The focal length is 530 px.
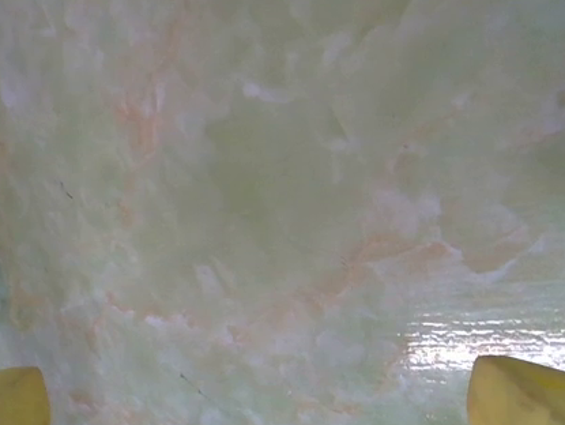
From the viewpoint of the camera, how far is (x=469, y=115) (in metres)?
0.129

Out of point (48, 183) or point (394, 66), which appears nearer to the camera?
point (394, 66)

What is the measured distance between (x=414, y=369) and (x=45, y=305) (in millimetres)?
272

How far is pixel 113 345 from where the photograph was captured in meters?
0.304

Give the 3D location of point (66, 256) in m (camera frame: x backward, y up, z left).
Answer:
(-0.304, -0.026, 0.126)

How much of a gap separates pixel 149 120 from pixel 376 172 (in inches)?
3.99

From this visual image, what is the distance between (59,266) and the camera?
0.316 meters

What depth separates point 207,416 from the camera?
0.263m

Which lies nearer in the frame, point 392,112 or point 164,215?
point 392,112

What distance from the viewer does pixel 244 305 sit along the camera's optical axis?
0.212 metres

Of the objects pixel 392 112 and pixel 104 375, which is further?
pixel 104 375

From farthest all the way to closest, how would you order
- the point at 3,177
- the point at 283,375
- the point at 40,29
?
the point at 3,177
the point at 40,29
the point at 283,375

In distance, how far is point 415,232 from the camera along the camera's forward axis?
0.151 metres

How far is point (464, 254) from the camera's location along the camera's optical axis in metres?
0.144

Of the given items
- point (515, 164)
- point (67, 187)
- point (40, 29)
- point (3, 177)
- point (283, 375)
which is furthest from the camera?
point (3, 177)

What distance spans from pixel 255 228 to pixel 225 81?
2.09 inches

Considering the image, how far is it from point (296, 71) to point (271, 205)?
48 millimetres

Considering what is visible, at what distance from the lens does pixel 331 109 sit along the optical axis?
6.03 inches

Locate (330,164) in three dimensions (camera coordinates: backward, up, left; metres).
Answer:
(-0.161, 0.015, -0.014)

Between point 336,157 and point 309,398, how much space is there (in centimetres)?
10.0

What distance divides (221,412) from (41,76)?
0.604 ft

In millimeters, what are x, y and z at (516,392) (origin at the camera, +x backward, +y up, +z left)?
(-82, -26, -34)

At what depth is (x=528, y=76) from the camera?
118 millimetres
